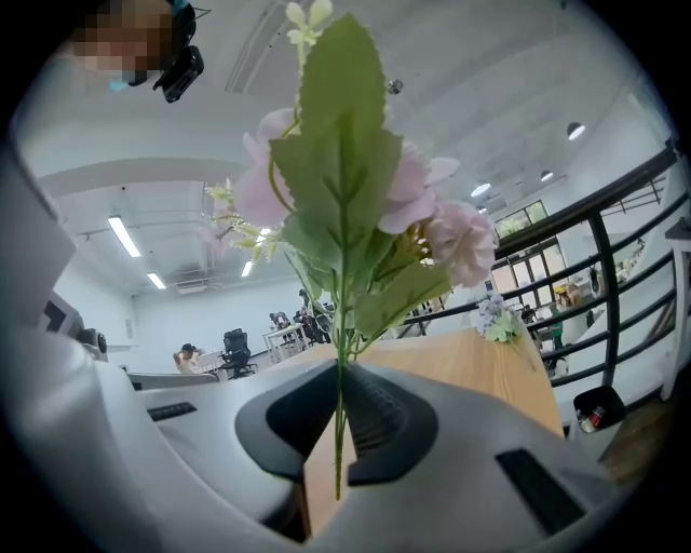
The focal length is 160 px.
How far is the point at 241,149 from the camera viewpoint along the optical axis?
89.5cm

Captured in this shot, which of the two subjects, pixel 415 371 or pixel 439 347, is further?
pixel 439 347

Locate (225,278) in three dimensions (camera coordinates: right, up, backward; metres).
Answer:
(-4.071, -0.030, -4.871)

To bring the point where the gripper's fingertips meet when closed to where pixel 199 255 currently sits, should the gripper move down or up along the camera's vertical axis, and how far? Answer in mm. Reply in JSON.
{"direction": "up", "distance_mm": 657}

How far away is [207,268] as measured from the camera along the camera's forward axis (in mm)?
4403

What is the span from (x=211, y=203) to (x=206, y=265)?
282.3cm

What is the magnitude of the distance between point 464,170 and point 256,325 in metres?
8.23

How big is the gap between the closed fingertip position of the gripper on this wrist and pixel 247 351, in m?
4.46

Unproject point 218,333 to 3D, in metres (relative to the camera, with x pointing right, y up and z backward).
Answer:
(-4.052, -1.811, -4.364)

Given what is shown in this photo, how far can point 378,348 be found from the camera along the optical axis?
2.385 feet

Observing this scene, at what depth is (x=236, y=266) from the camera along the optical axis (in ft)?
17.17

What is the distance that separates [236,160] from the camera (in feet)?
2.82

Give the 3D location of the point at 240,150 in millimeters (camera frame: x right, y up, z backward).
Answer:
(-753, 920, -888)

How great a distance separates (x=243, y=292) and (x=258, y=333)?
1515mm

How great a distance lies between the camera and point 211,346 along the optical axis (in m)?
4.11

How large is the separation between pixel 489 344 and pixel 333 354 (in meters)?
0.74

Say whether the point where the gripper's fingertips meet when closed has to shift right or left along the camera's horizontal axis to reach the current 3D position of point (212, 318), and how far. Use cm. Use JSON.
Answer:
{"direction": "left", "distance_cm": 428.0}

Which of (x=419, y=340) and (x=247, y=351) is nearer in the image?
(x=419, y=340)

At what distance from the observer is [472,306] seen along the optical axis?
623 millimetres

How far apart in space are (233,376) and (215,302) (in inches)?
104.43

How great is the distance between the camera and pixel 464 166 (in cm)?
349.6

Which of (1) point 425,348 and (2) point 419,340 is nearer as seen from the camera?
(1) point 425,348

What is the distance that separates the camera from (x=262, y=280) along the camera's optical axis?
563.2 centimetres

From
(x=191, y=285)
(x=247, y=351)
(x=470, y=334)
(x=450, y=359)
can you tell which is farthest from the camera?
(x=191, y=285)

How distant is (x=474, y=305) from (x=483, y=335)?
27.8 cm

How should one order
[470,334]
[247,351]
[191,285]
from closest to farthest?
[470,334], [247,351], [191,285]

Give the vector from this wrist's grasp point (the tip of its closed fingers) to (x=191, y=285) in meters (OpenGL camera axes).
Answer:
(-4.893, -0.218, -4.010)
